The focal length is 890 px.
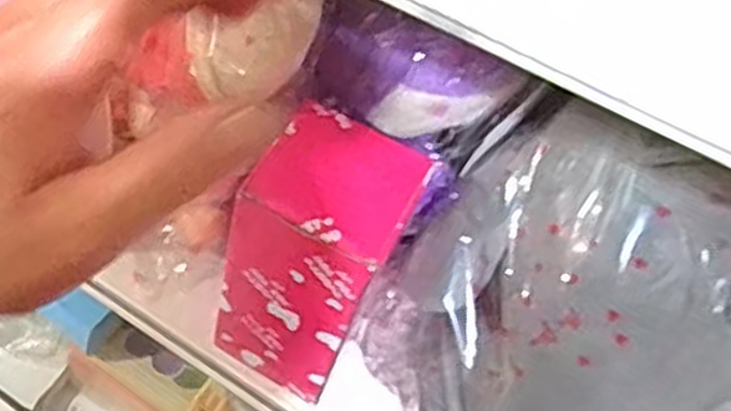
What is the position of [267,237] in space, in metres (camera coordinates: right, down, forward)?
(-0.055, 0.017, 0.497)

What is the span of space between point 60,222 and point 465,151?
0.379m

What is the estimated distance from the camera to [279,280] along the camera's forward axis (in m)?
0.524

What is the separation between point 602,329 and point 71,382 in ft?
2.067

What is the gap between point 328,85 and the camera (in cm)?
55.2

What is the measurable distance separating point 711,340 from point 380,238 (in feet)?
0.501

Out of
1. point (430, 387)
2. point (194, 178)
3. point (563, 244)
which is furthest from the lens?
point (430, 387)

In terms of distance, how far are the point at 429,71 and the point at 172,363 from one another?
0.477 metres

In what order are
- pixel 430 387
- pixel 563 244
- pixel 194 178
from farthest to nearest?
pixel 430 387
pixel 563 244
pixel 194 178

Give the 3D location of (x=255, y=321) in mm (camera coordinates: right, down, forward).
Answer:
(-72, 74, 579)

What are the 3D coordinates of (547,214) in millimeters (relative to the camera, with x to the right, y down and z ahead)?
(93, 3, 508)

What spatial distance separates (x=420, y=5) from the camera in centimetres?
30.2

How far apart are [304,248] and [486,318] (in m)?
0.115

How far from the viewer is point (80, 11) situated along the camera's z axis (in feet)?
0.685

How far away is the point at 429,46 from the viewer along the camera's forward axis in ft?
1.676

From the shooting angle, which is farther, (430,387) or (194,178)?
(430,387)

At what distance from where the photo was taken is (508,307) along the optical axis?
522 millimetres

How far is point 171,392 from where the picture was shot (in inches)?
34.45

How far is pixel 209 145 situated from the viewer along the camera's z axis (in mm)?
224

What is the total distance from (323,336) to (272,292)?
42 millimetres

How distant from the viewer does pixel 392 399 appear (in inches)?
24.38
